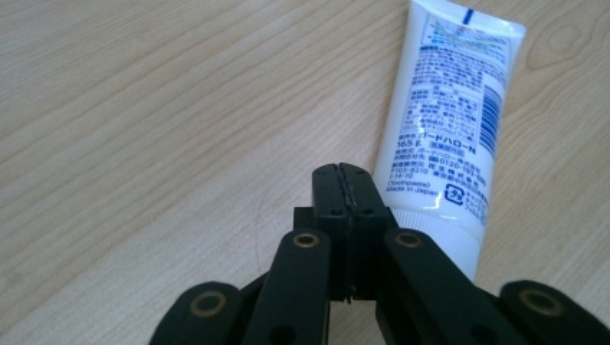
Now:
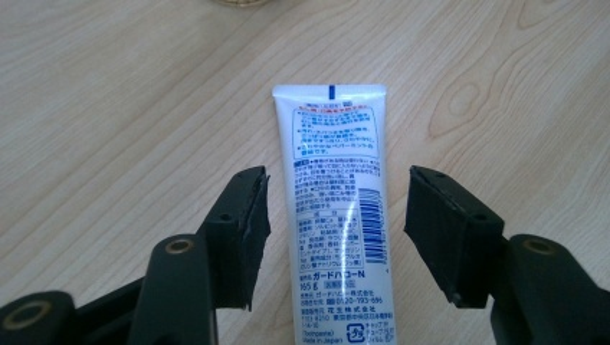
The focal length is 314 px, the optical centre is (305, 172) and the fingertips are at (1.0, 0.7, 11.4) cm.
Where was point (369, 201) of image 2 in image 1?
[491, 99]
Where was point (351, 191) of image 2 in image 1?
[477, 84]
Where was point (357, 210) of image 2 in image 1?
[479, 100]
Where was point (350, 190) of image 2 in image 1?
[476, 82]
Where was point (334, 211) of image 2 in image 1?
[456, 91]
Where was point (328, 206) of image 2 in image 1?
[451, 85]
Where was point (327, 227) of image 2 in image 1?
[445, 100]
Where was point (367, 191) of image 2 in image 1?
[492, 91]
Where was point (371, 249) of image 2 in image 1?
[486, 136]
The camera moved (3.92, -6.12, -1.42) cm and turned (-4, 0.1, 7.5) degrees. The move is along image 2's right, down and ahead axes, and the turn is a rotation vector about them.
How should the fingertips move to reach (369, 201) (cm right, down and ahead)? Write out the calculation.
Same point in image 1: (491, 99)
Lens distortion: small
With the camera's turn undone = (491, 99) rotated by (4, -0.1, -7.5) degrees = (481, 51)
Disparity in y = 51 - 201 = -150 px
Pixels from centre = 51 - 172 = -121 px
Depth = (focal length * move down - pixels from centre * move ahead) / disparity = (314 * (-6.12) - (-121) * (-1.42)) / (-150) = (-1921.68 - 171.82) / (-150) = -2093.5 / (-150) = 14.0 cm
Right of the camera = (x - centre x) * depth / focal length = (369 - 305) * 14.0 / 314 = 2.9 cm
Down from the camera = (y - centre y) * depth / focal length = (201 - 172) * 14.0 / 314 = 1.3 cm
Offset = (right, down, depth) - fingertips = (2.9, 1.3, 14.0) - (1.0, 0.7, 11.4) = (1.9, 0.6, 2.6) cm
Is that point where the fingertips would close? no
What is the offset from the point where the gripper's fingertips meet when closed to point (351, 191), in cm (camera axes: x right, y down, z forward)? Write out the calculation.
Same point in image 1: (477, 84)
Lens distortion: small
With the camera's turn undone = (477, 84) rotated by (4, -0.1, -7.5) degrees = (466, 38)
Disparity in y = 38 - 191 = -153 px
Pixels from centre = 38 - 172 = -134 px
Depth = (focal length * move down - pixels from centre * move ahead) / disparity = (314 * (-6.12) - (-134) * (-1.42)) / (-153) = (-1921.68 - 190.28) / (-153) = -2111.96 / (-153) = 13.8 cm
Right of the camera = (x - centre x) * depth / focal length = (351 - 305) * 13.8 / 314 = 2.0 cm
Down from the camera = (y - centre y) * depth / focal length = (191 - 172) * 13.8 / 314 = 0.8 cm
Offset = (right, down, depth) - fingertips = (2.0, 0.8, 13.8) - (1.0, 0.7, 11.4) = (1.0, 0.1, 2.4) cm
Is that point where the fingertips would close? no
